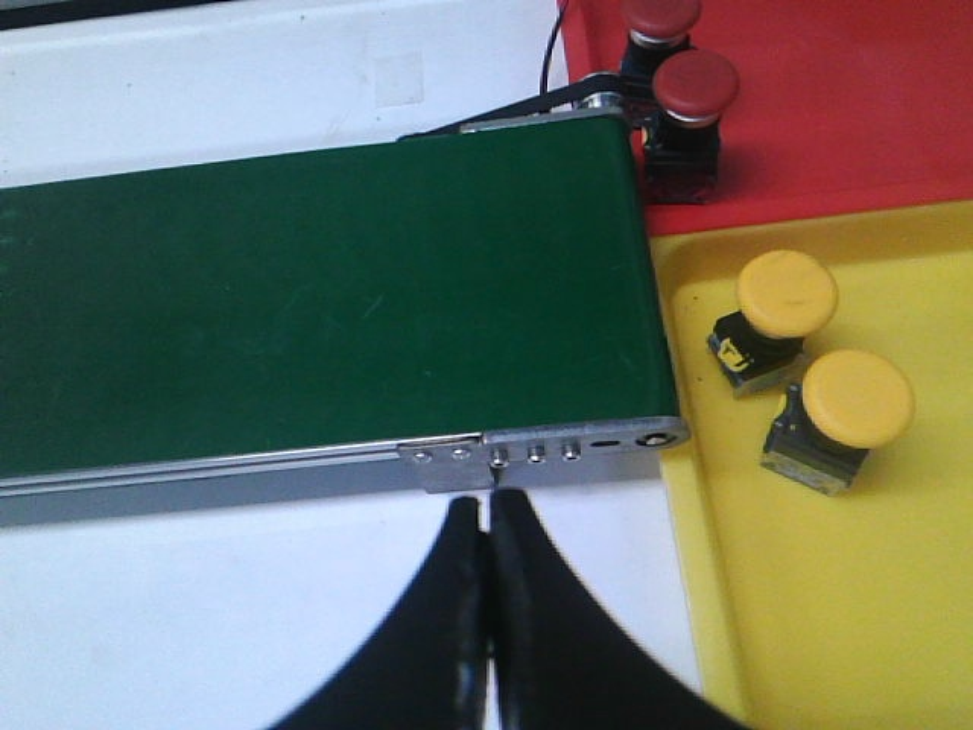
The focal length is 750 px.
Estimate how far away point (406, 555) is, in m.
0.344
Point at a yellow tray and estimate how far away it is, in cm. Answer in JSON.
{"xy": [832, 601], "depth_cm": 31.6}
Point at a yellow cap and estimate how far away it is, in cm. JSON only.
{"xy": [856, 394], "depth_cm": 27.7}
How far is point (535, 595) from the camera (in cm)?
8.2
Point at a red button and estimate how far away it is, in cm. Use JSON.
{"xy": [694, 84], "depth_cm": 34.0}
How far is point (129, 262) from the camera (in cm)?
34.2
